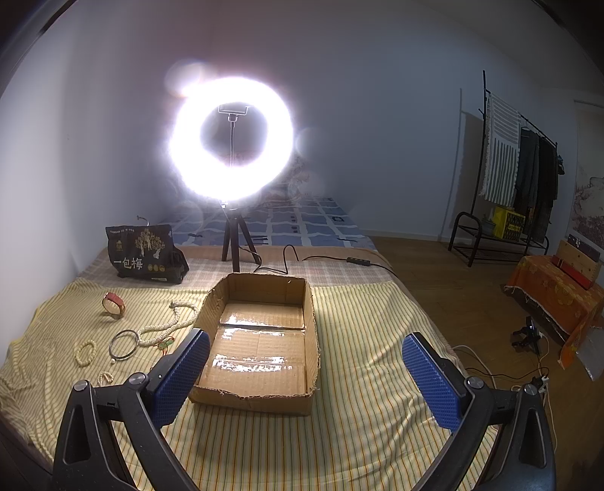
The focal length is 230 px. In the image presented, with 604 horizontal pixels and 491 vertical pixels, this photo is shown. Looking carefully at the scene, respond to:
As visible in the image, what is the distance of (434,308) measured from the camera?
1.032 m

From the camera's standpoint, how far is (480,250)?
1.801 meters

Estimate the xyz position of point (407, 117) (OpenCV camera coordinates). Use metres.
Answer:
(0.874, -1.095, 1.596)

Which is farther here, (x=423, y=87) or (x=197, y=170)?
(x=423, y=87)

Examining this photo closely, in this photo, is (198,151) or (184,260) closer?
(198,151)

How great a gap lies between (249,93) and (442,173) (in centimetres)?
198.5

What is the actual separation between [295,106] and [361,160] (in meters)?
0.672

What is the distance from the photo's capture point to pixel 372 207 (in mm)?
1896

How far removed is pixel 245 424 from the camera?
0.725ft

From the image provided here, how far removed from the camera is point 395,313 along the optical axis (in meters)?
0.444

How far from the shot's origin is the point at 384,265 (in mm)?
691

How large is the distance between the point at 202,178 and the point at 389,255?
143.4 cm

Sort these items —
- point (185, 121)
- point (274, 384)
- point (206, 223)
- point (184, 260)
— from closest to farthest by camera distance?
point (274, 384) < point (185, 121) < point (184, 260) < point (206, 223)

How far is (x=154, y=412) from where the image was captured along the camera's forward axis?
0.050 meters

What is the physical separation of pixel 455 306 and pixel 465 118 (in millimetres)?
1805

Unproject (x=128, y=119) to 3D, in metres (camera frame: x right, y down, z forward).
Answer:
(-0.704, -0.530, 0.645)

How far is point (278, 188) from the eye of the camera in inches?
50.64
